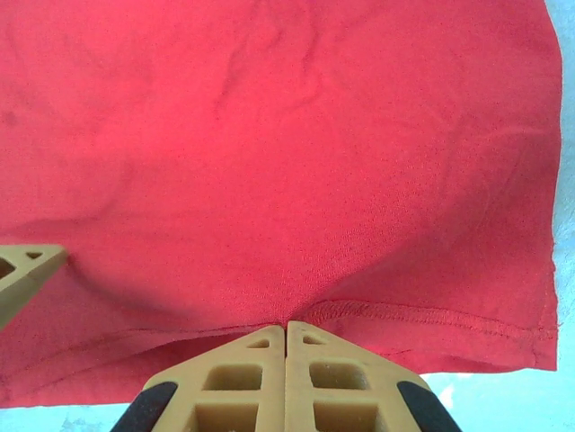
does point (281, 123) sit further than 8 cm away from the lens
Return a boolean. Answer: true
So how far away from us is point (139, 260) in this picture? Answer: 19.1 cm
what is distance of point (365, 14) to the camera Answer: 19.2 cm
What depth does the camera see the stitched hem at (422, 315) at? Answer: 16.2 cm
